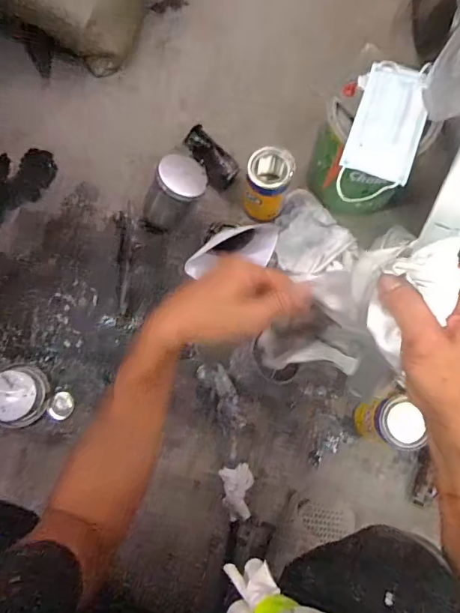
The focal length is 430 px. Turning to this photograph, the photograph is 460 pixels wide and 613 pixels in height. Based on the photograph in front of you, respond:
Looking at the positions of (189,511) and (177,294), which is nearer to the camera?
(177,294)

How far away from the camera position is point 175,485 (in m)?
0.717

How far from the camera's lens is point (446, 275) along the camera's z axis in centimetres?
31.6

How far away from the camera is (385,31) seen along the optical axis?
0.908 meters

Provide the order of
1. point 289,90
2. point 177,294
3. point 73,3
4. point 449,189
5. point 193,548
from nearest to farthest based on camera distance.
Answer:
point 449,189, point 177,294, point 193,548, point 73,3, point 289,90

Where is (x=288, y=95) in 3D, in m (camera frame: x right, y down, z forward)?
(0.123, -0.442, 0.908)

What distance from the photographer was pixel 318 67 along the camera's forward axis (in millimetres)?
916

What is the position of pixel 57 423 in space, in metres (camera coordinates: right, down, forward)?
(-0.285, 0.194, 0.716)

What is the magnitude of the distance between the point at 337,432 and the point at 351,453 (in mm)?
41

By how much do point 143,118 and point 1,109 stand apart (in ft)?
0.972

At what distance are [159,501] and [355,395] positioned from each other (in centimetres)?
37.1

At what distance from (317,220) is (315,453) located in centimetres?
39.6

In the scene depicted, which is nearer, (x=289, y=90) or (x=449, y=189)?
(x=449, y=189)

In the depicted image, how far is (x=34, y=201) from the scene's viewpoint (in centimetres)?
80.5

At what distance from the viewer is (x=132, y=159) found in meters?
0.832

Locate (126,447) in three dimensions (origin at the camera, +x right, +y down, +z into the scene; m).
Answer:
(-0.091, 0.123, 0.379)

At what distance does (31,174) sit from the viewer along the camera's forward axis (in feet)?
2.679

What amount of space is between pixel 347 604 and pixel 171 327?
268mm

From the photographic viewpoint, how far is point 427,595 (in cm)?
33.5

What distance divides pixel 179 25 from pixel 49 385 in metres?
0.769

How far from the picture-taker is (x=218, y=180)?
780 mm

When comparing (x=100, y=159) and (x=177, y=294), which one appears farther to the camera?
(x=100, y=159)

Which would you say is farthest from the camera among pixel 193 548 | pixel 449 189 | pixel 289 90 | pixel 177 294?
pixel 289 90
